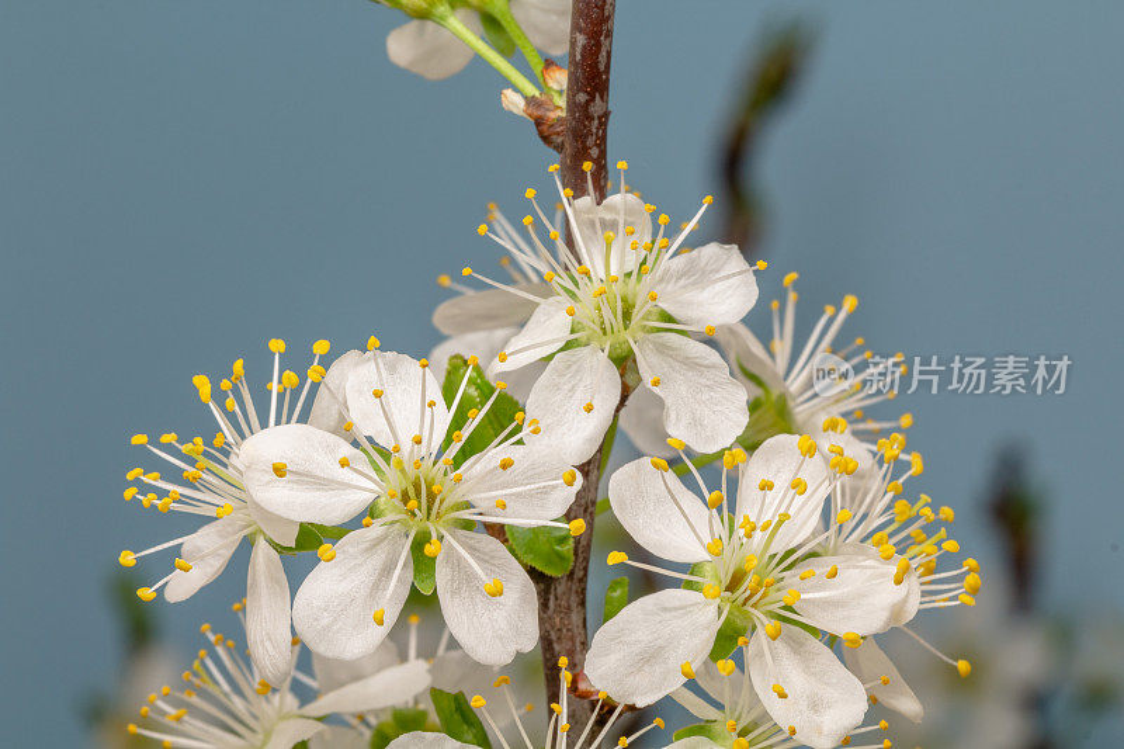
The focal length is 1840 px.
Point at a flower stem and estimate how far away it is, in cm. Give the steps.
Pixel: (486, 52)
Opposite edges: (439, 13), (537, 94)
Size in pixels = √((537 - 439)² + (94 - 13)²) = 127 px
Real size ≈ 1.1 cm
Distance from the camera = focal length × real size / size in pixels = 1840 × 1.1 / 127 = 15.9 cm
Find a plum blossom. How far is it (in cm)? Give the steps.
Pixel: (228, 502)
Opposite edges: (239, 359), (259, 671)
Size in pixels = √((259 - 239)² + (671 - 359)²) = 313 px
Real size ≈ 2.4 cm
Distance from the camera = focal length × real size / size in pixels = 1840 × 2.4 / 313 = 14.1 cm
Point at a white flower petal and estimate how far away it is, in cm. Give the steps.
Pixel: (269, 614)
Opposite edges: (263, 538), (274, 685)
Size in pixels = √((274 - 263)² + (685 - 538)²) = 147 px
Real size ≈ 1.1 cm
Distance from the camera = focal length × real size / size in pixels = 1840 × 1.1 / 147 = 13.8 cm
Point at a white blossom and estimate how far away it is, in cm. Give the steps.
Pixel: (410, 507)
Opposite edges: (287, 426), (537, 626)
Size in pixels = √((537 - 287)² + (626 - 426)²) = 320 px
Real size ≈ 2.3 cm
Distance from the camera = focal length × real size / size in pixels = 1840 × 2.3 / 320 = 13.2 cm
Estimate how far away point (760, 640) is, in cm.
13.4
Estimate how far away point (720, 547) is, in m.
0.14
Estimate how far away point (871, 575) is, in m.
0.13
